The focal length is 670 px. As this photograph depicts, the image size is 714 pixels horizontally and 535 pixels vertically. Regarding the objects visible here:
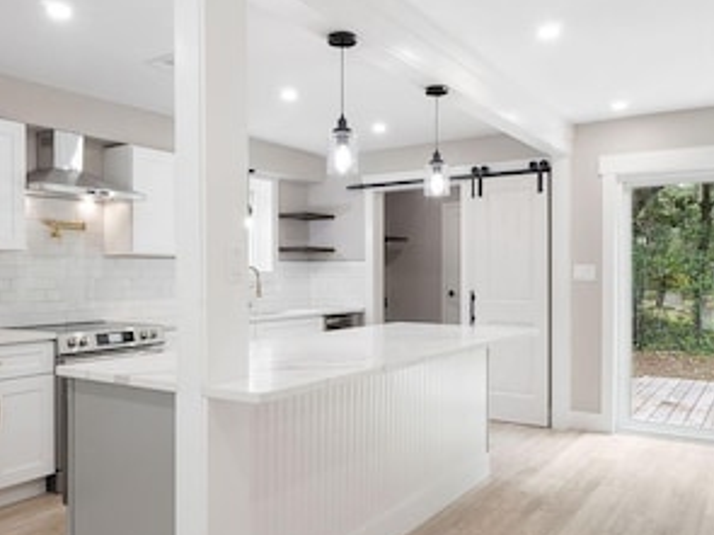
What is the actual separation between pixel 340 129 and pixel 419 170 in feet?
11.5

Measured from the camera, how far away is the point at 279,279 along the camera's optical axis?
6756 millimetres

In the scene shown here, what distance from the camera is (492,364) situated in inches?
233

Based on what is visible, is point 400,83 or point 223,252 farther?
point 400,83

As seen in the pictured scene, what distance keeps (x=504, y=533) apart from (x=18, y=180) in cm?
346

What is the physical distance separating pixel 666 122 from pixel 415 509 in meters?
3.66

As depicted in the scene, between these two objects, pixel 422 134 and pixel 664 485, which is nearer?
pixel 664 485

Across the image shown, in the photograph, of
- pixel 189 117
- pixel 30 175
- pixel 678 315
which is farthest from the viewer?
pixel 678 315

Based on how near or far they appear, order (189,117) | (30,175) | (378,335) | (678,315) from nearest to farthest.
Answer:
1. (189,117)
2. (378,335)
3. (30,175)
4. (678,315)

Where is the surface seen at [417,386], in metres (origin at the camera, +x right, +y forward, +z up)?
(0.31, 3.49, -0.62)

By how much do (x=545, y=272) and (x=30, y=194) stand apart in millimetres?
4049

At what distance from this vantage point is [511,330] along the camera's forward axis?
378 cm

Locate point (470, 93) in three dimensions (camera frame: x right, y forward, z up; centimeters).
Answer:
(65, 384, 100)

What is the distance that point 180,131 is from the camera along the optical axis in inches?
83.1

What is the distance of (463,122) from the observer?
5.53 meters

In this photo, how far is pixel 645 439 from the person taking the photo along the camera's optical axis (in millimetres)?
5248

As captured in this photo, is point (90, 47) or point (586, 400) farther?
point (586, 400)

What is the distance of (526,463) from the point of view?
459 centimetres

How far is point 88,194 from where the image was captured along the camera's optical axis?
4641 mm

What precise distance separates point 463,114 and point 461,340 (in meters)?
2.48

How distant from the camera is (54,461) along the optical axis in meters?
3.93

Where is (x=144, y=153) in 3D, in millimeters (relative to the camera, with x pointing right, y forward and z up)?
(-1551, 4840, 826)

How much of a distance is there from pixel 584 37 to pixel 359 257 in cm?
360
